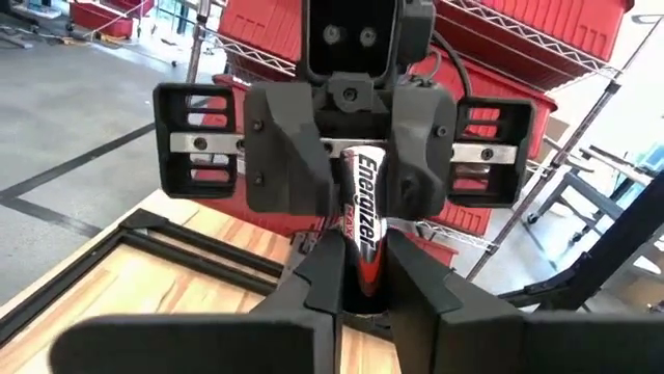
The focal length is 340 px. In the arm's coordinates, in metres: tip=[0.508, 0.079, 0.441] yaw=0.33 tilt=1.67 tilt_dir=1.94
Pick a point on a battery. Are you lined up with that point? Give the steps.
Battery: at (363, 212)
Spot straight below the gripper: (365, 247)
Offset right in the picture ≈ -0.007 m
Offset up in the picture ≈ -0.008 m (measured in the arm's xy plane; from this camera angle, the point appears above the landing spot)
Picture right, in the arm's axes = (cos(yaw), sin(yaw)) = (cos(0.33), sin(0.33)) = (0.946, 0.324)
Picture up, in the arm's axes = (-sin(yaw), cos(yaw)) = (-0.324, 0.946)
Move = offset right × picture right + offset up × picture up = -0.007 × (0.946, 0.324) + (-0.008) × (-0.324, 0.946) = (-0.004, -0.010) m
New position = tip + move = (0.508, 0.079) + (-0.004, -0.010) = (0.504, 0.069) m
Length of the move = √((-0.004)² + (-0.010)²) = 0.011 m
Lined up (within 0.02 m)? 0.011 < 0.02, so yes
